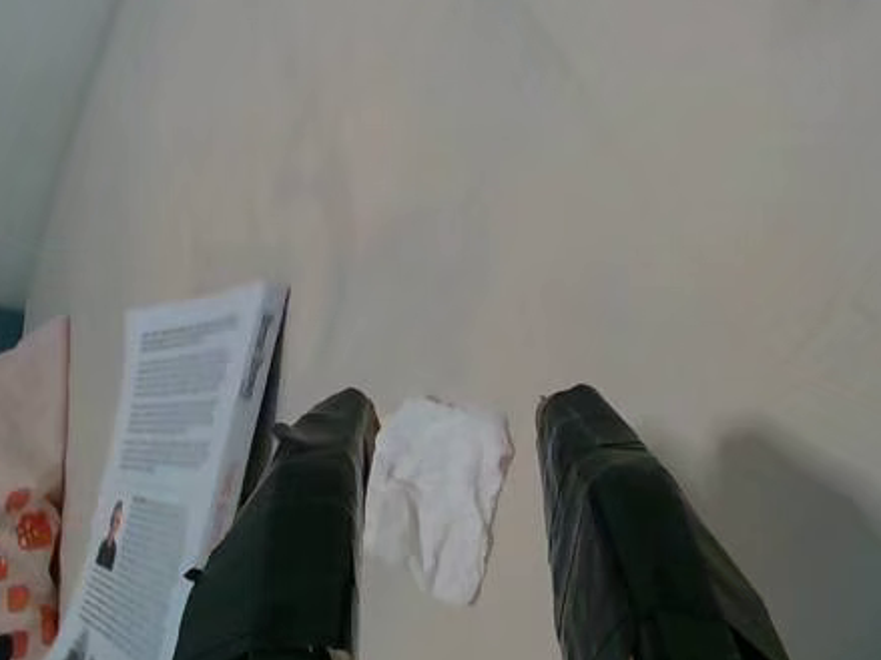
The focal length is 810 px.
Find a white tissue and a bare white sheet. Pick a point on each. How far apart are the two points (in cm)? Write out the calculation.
White tissue: at (440, 462), depth ≈ 21.1 cm
Bare white sheet: at (641, 125), depth ≈ 17.6 cm
Gap in the image plane ≈ 8.9 cm
Depth gap = 21.1 − 17.6 = 3.5 cm
Straight-line distance = √(gap in the image plane² + depth gap²) = √(8.9² + 3.5²) = 9.6 cm
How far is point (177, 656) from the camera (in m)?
0.07
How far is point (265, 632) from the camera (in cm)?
6.5
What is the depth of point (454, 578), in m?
0.20
